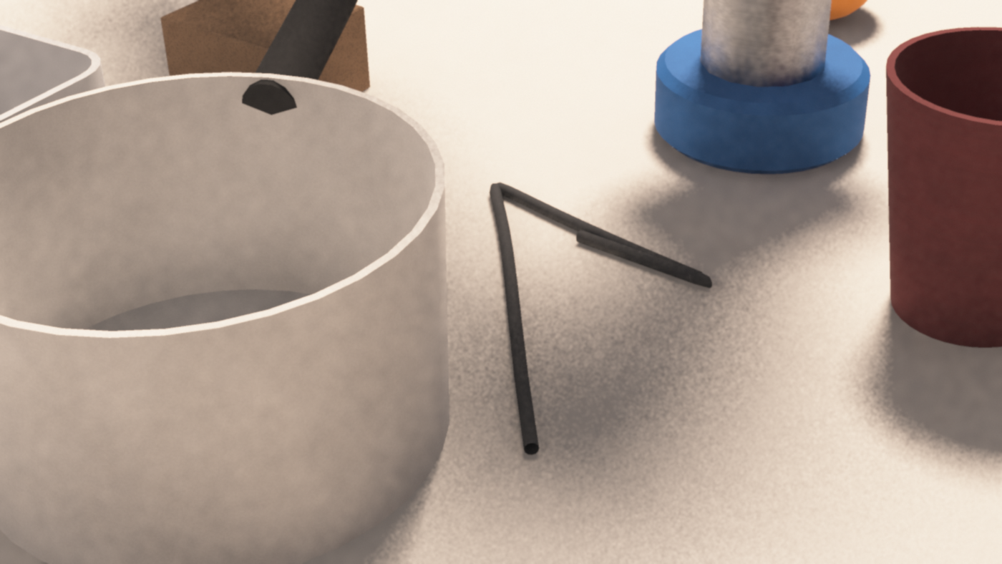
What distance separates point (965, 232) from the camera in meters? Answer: 0.531
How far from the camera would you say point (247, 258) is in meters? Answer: 0.592
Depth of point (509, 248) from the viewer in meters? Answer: 0.618
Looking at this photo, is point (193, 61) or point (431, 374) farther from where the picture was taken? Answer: point (193, 61)
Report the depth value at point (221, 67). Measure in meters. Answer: 0.722
